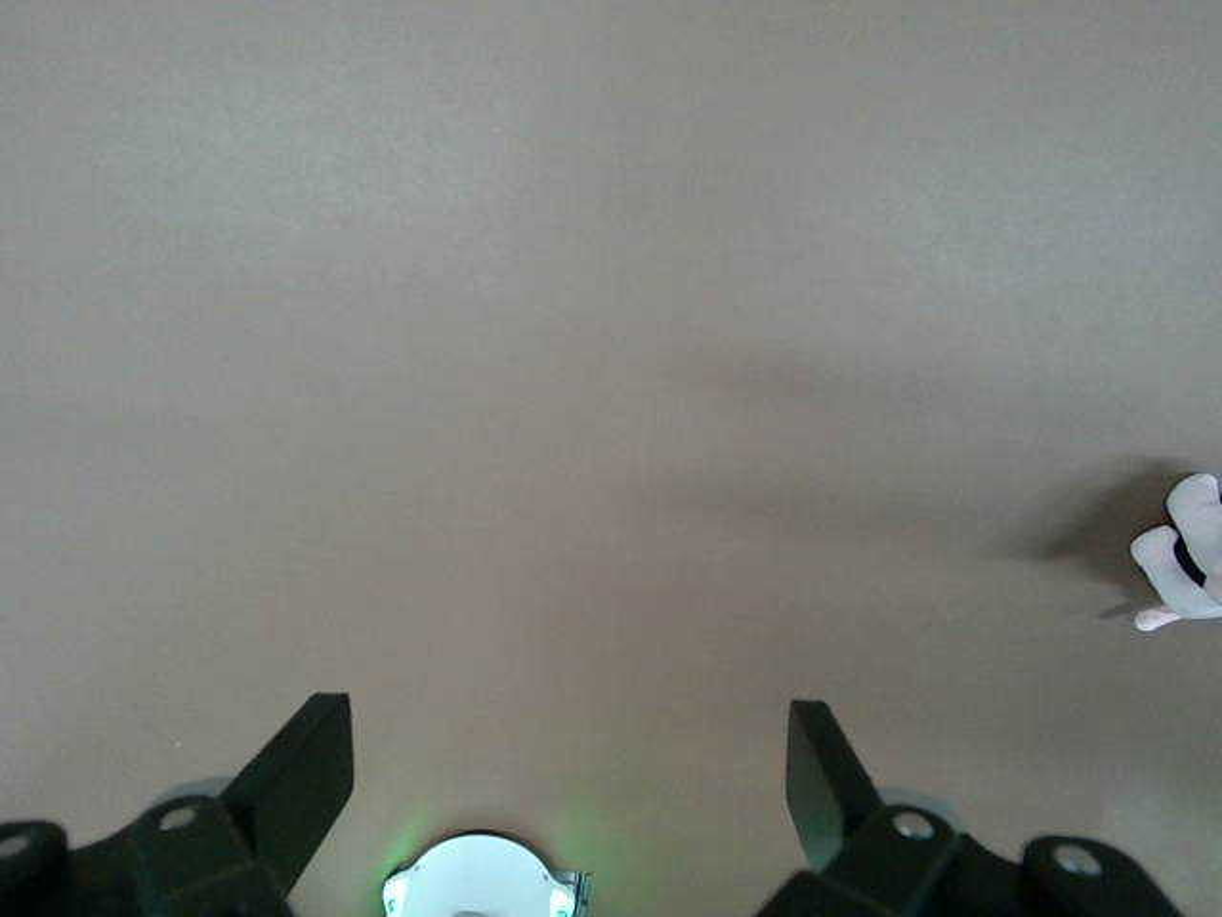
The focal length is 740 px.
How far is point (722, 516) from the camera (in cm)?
61.7
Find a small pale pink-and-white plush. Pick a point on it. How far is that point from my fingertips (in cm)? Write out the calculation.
Where the fingertips would meet: pixel (570, 746), depth ≈ 16.4 cm
Small pale pink-and-white plush: pixel (1194, 507), depth ≈ 58.9 cm
Ahead = object depth - fingertip depth = 58.9 - 16.4 = 42.5 cm
Right of the fingertips ≈ 47.4 cm
Down from the fingertips ≈ -3.0 cm
Straight-line distance = √(ahead² + right² + down²) = √(42.5² + 47.4² + (-3.0)²) = 63.7 cm
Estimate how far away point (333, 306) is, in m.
0.561
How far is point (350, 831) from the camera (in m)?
0.694
